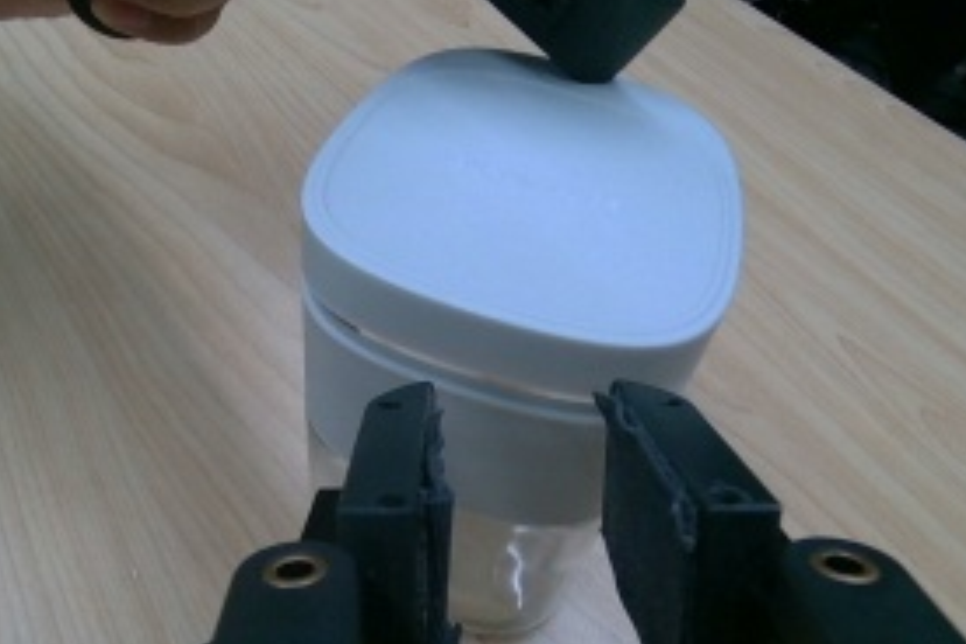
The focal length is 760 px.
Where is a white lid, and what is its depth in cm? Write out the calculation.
Location: (523, 194)
Endpoints: (313, 167), (737, 273)
Apparent size = √((737 − 313)² + (273 − 167)²) = 437 px
Actual size ≈ 7.9 cm
Distance from the camera = focal length × actual size ÷ apparent size = 760 × 7.9 ÷ 437 = 13.7 cm
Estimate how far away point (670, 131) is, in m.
0.159
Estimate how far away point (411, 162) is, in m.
0.143
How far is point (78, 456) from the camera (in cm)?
22.2
